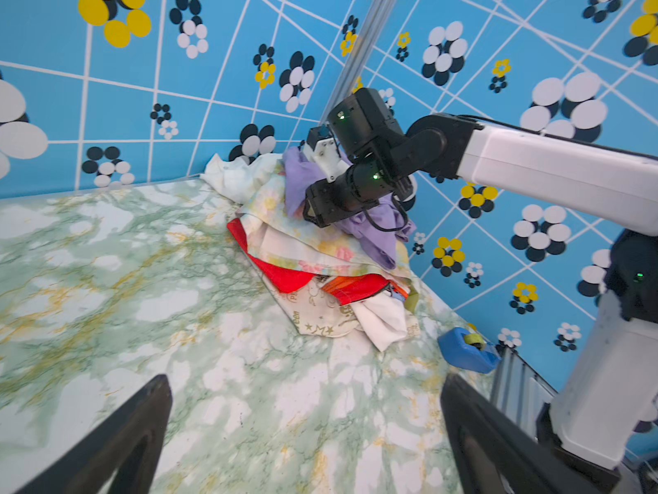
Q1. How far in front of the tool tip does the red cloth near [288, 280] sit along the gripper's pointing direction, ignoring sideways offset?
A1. Something like 13.4 in.

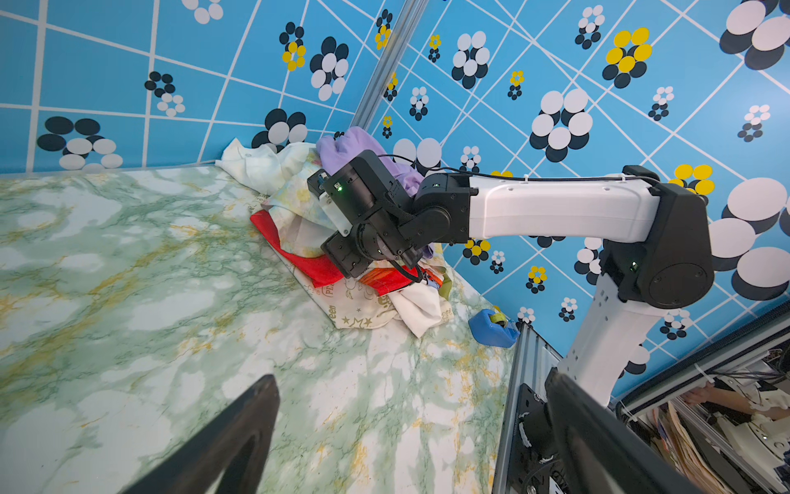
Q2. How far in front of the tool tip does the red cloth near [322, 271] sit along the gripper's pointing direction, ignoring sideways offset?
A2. Something like 13.1 in.

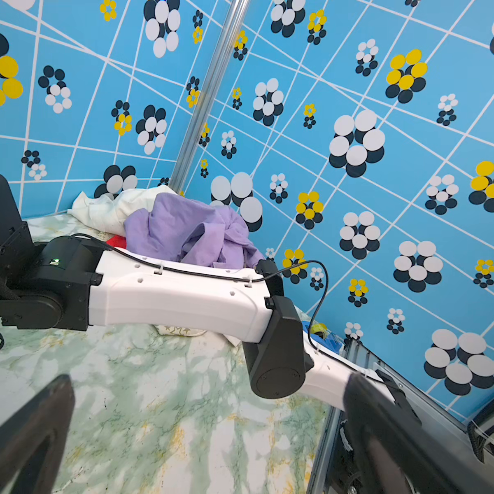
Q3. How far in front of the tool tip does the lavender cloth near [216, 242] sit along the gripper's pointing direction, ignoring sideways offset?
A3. Something like 16.1 in.

